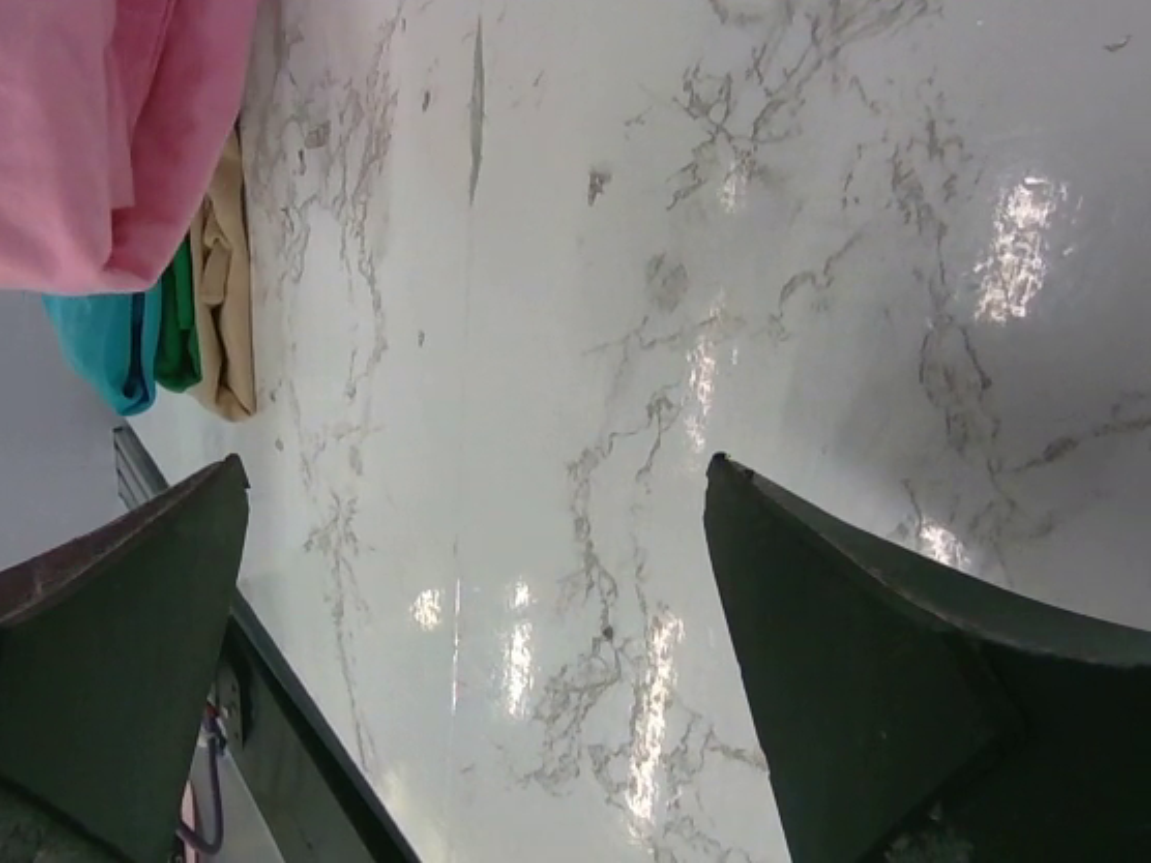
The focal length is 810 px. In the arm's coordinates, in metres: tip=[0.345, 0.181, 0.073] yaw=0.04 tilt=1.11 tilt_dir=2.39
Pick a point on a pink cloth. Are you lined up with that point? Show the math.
Pink cloth: pixel (40, 30)
Going straight down, the gripper lands at: (699, 430)
Error right in the image: about -0.187 m
Error up in the image: about 0.111 m
Image right, in the arm's axes = (cos(yaw), sin(yaw)) = (cos(0.04), sin(0.04)) = (0.999, 0.040)
Image up, in the arm's axes = (-sin(yaw), cos(yaw)) = (-0.040, 0.999)
Move = error right * image right + error up * image up = -0.187 * (0.999, 0.040) + 0.111 * (-0.040, 0.999) = (-0.191, 0.103) m
Target = tip + move = (0.345, 0.181) + (-0.191, 0.103) = (0.154, 0.284) m
Distance to move = sqrt((-0.191)^2 + 0.103^2) = 0.217 m
Lined up (within 0.02 m)? 0.217 >= 0.02, so no
